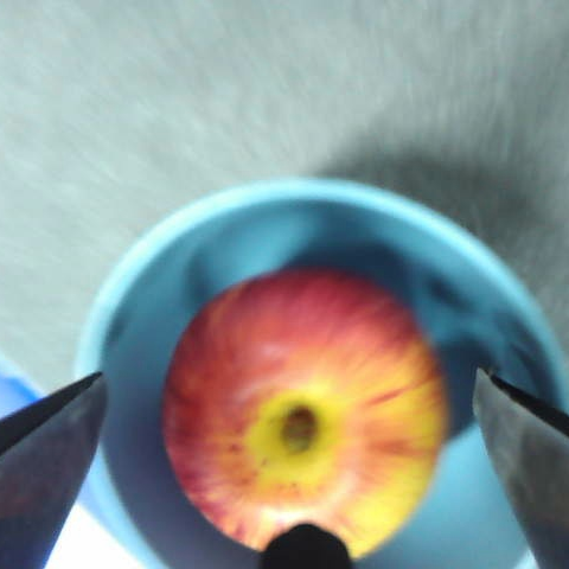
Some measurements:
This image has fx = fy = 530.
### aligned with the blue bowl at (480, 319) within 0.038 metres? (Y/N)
N

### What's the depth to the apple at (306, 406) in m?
0.125 metres.

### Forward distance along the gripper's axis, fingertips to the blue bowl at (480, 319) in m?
Close to 0.014 metres.

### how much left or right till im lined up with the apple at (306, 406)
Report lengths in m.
Around 0.002 metres right.

